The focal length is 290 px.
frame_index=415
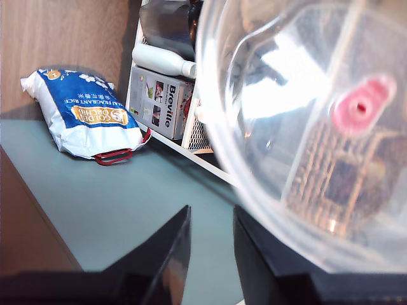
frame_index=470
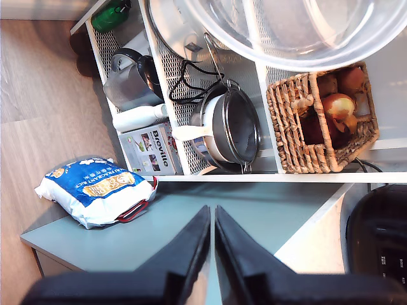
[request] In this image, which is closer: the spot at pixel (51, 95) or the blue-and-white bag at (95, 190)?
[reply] blue-and-white bag at (95, 190)
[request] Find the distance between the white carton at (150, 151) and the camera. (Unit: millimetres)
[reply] 1001
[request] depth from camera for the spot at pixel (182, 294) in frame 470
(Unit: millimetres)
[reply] 70
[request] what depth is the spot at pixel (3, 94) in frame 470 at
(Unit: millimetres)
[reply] 1005
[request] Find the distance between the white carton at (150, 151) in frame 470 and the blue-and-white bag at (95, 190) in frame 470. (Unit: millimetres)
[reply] 216
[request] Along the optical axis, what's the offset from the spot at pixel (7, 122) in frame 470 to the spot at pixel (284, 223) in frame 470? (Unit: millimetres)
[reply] -447
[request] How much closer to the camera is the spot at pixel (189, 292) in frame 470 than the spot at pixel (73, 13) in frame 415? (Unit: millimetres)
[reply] 884
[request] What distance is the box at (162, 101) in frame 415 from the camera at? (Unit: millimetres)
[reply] 888
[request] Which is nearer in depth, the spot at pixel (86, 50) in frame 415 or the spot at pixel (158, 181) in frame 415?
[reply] spot at pixel (158, 181) in frame 415
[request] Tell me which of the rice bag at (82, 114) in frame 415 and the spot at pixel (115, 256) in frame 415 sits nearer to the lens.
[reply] spot at pixel (115, 256) in frame 415
